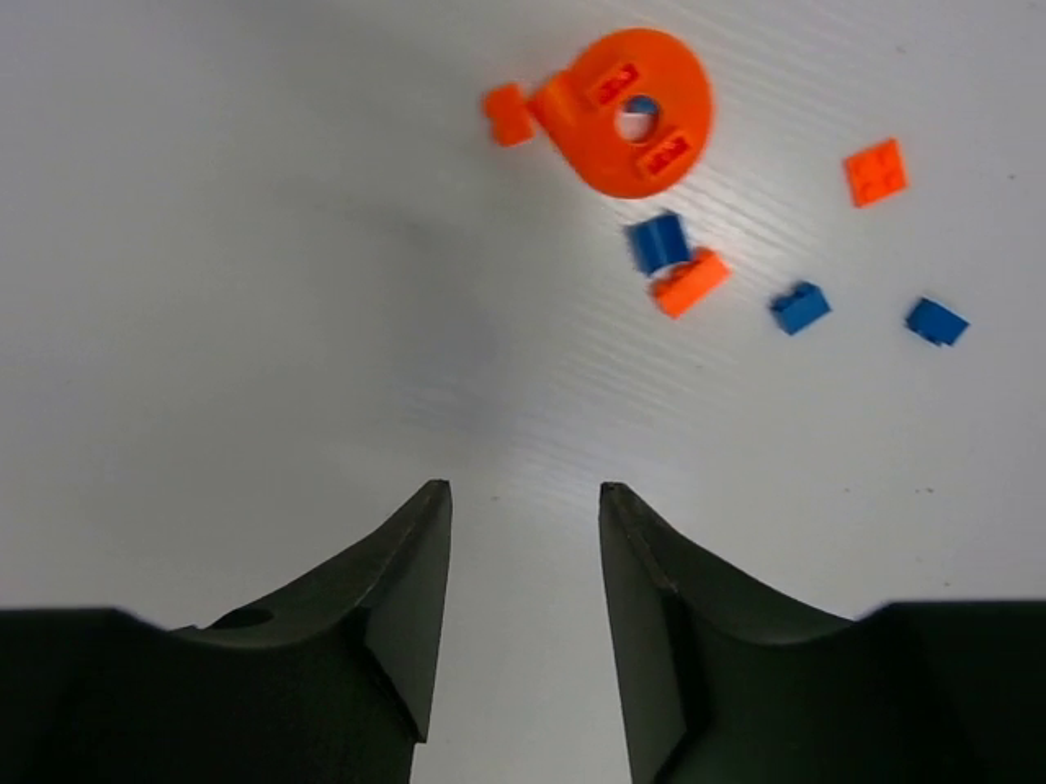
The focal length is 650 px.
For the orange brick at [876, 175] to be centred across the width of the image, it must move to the left.
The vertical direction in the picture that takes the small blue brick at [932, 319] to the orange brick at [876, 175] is up.
